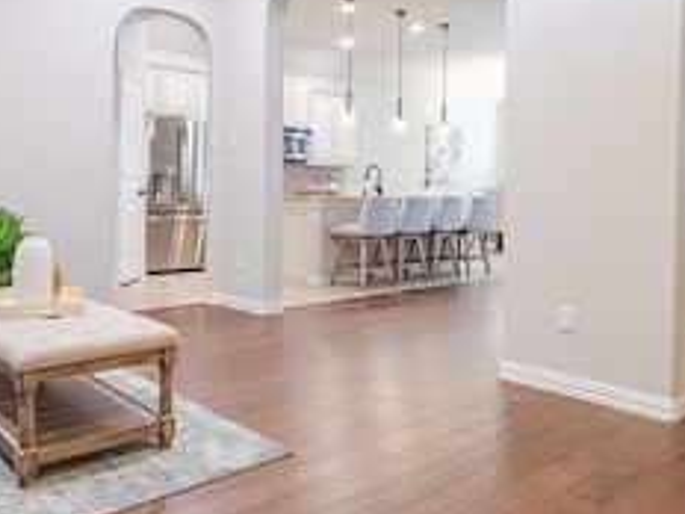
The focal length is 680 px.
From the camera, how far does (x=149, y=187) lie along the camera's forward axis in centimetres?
767

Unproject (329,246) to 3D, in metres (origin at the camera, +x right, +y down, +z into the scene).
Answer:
(-0.17, -0.14, 7.20)

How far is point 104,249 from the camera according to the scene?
494 centimetres

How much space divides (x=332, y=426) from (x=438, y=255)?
5.40 metres

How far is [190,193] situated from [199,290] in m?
1.82

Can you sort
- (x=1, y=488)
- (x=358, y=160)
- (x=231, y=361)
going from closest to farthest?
(x=1, y=488) < (x=231, y=361) < (x=358, y=160)

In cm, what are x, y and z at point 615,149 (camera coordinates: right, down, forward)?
(123, -51, 314)

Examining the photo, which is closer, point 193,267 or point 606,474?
point 606,474

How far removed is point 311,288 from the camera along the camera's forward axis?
22.2 feet

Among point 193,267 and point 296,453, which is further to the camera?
point 193,267

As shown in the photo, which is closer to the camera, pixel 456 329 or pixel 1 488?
pixel 1 488

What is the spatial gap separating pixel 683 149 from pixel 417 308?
3.07 metres

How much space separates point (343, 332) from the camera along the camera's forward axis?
4797 mm

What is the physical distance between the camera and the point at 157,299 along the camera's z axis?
5930mm

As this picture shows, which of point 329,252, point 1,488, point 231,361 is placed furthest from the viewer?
point 329,252

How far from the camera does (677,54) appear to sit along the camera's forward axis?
2.90m

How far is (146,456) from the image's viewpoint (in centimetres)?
249

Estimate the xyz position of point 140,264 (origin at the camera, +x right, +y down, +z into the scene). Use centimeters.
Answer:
(-219, 5, 722)

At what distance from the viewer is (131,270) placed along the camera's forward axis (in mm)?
6932

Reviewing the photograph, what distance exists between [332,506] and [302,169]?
7.67 meters

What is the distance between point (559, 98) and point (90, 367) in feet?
8.00

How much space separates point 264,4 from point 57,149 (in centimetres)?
189

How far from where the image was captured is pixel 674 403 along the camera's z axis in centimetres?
308
